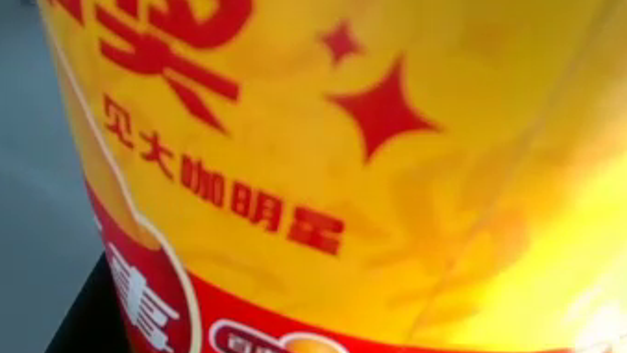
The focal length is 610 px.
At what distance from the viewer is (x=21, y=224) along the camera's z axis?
0.269 meters

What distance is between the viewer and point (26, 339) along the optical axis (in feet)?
0.763

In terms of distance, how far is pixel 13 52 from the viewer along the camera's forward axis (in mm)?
346

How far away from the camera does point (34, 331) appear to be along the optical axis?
23.6cm

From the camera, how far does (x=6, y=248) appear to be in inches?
10.21

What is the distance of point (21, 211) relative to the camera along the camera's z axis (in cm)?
27.4

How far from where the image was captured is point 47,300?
9.68 inches

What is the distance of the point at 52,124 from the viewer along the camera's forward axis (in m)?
0.315

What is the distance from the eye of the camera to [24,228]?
10.56 inches
